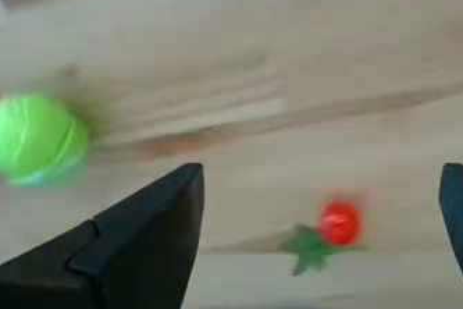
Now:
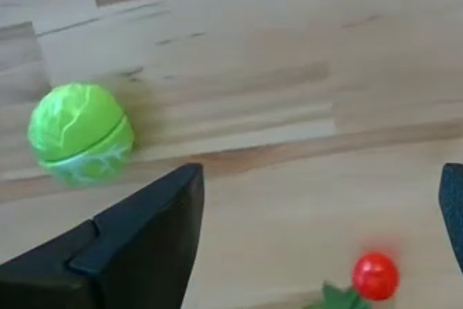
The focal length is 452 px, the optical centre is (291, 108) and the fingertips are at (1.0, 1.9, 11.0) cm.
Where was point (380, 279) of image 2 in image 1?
[345, 227]
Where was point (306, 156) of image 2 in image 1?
[260, 132]
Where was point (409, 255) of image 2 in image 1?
[371, 200]
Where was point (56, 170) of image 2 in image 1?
[22, 185]
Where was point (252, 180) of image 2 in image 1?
[212, 154]
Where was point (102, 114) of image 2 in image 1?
[48, 130]
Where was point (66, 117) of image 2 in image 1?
[12, 144]
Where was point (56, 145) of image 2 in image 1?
[12, 170]
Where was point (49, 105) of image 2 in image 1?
out of view
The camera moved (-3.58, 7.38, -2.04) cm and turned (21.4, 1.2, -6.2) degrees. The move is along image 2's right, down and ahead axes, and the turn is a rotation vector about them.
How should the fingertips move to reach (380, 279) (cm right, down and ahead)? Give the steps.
In image 1: (345, 227)
Lens distortion: small
With the camera's turn undone = (345, 227) rotated by (-21.4, -1.2, 6.2) degrees = (319, 444)
Disparity in y = 444 - 279 = 165 px
Pixels from centre = 444 - 108 = 336 px
Depth = (focal length · move down - pixels from centre · move ahead) / disparity = (452 · 7.38 - 336 · (-2.04)) / 165 = (3335.76 - (-685.44)) / 165 = 4021.2 / 165 = 24.4 cm
Right of the camera = (x - centre x) · depth / focal length = (380 - 291) · 24.4 / 452 = 4.8 cm
Down from the camera = (y - centre y) · depth / focal length = (279 - 108) · 24.4 / 452 = 9.2 cm
From the fingertips = (right, down, depth) - fingertips = (4.8, 9.2, 24.4) - (1.0, 1.9, 11.0) = (3.8, 7.3, 13.4) cm
Would closing now pinch that exact spot? no
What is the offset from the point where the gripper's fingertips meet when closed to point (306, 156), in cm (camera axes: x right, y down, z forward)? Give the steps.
In image 1: (260, 132)
Lens distortion: small
With the camera's turn undone = (260, 132) rotated by (-21.4, -1.2, 6.2) degrees = (234, 309)
Disparity in y = 309 - 156 = 153 px
Pixels from centre = 309 - 108 = 201 px
Depth = (focal length · move down - pixels from centre · move ahead) / disparity = (452 · 7.38 - 201 · (-2.04)) / 153 = (3335.76 - (-410.04)) / 153 = 3745.8 / 153 = 24.5 cm
Right of the camera = (x - centre x) · depth / focal length = (306 - 291) · 24.5 / 452 = 0.8 cm
Down from the camera = (y - centre y) · depth / focal length = (156 - 108) · 24.5 / 452 = 2.6 cm
From the fingertips = (right, down, depth) - fingertips = (0.8, 2.6, 24.5) - (1.0, 1.9, 11.0) = (-0.2, 0.7, 13.5) cm
Would closing now pinch that exact spot? no
